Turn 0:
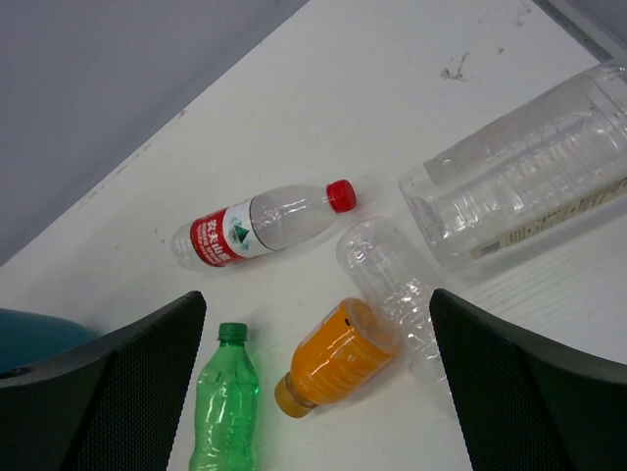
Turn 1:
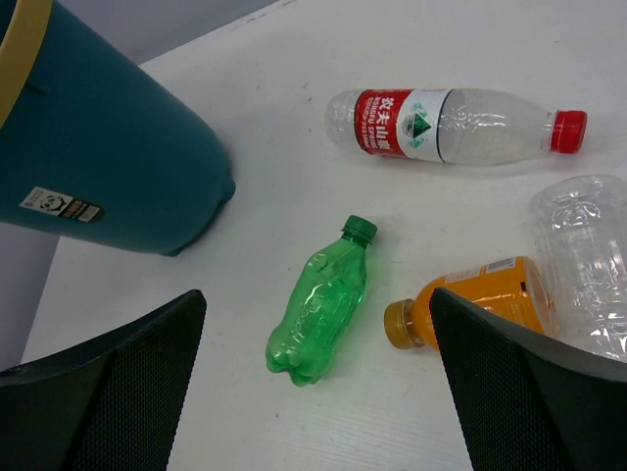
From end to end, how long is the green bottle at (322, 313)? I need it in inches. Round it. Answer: 6
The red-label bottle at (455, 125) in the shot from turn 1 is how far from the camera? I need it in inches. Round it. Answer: 12
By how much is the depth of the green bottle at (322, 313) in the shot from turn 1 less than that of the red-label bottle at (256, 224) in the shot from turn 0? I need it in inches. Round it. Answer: 2
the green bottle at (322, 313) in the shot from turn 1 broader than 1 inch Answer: yes
